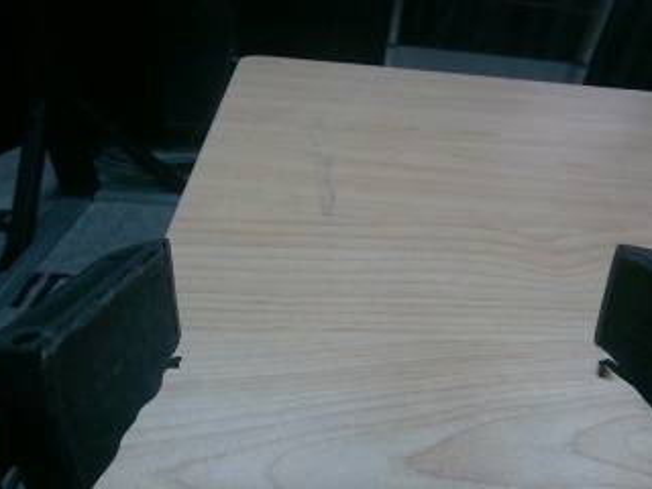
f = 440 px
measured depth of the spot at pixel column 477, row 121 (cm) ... 40.5
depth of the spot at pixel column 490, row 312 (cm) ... 19.3
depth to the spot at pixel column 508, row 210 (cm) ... 27.0
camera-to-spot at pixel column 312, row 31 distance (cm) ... 126.8
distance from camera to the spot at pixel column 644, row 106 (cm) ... 49.7
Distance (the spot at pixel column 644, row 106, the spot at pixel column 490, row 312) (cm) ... 46.9
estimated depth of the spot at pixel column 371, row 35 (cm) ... 128.2
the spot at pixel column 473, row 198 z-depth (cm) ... 27.8
